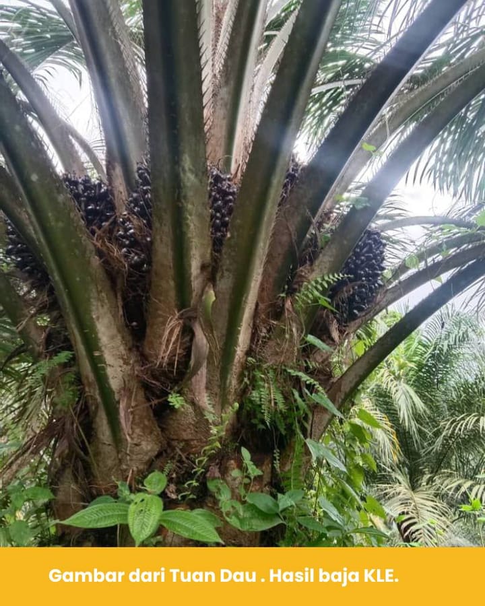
Prompt: What's the camera's distance to the broad green leaf at [100, 516]? Answer in a sentence.
Response: The camera is separated from the broad green leaf at [100, 516] by 1.56 meters.

